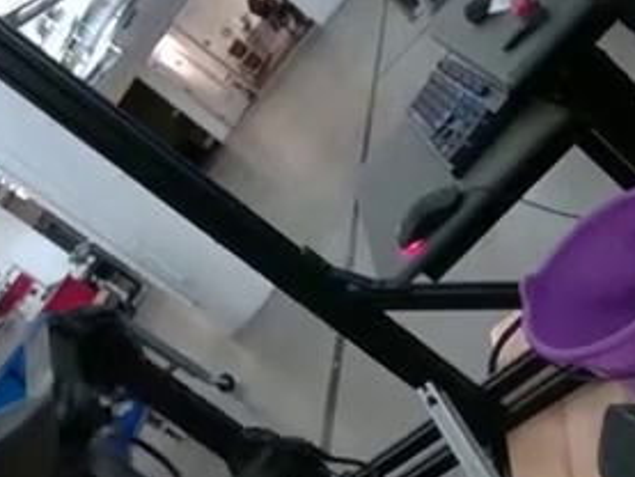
<question>What depth would a depth sensor at the camera report for the spot at pixel (301,186) (centimetres)? Reply in plain English.</question>
<answer>Looking through the camera, the spot at pixel (301,186) is about 468 cm away.</answer>
<question>What depth would a depth sensor at the camera report for the spot at pixel (191,134) (centimetres)? Reply in plain English.</question>
<answer>Looking through the camera, the spot at pixel (191,134) is about 546 cm away.</answer>
<question>What depth would a depth sensor at the camera report for the spot at pixel (102,74) (centimetres)? Reply in plain English.</question>
<answer>Looking through the camera, the spot at pixel (102,74) is about 522 cm away.</answer>
<question>What depth would a depth sensor at the camera report for the spot at pixel (267,1) (centimetres)? Reply in plain English.</question>
<answer>Looking through the camera, the spot at pixel (267,1) is about 550 cm away.</answer>
<question>What depth would a depth sensor at the camera report for the spot at pixel (200,329) (centimetres)? Reply in plain English.</question>
<answer>Looking through the camera, the spot at pixel (200,329) is about 498 cm away.</answer>
<question>What depth would a depth sensor at the camera report for the spot at pixel (280,335) (centimetres)? Reply in plain English.</question>
<answer>Looking through the camera, the spot at pixel (280,335) is about 424 cm away.</answer>
<question>need distance the spot at pixel (191,134) to the spot at pixel (200,329)
Give it in centimetres. Reply in plain English.</question>
<answer>A string stretched from the spot at pixel (191,134) to the spot at pixel (200,329) would measure 145 cm.</answer>
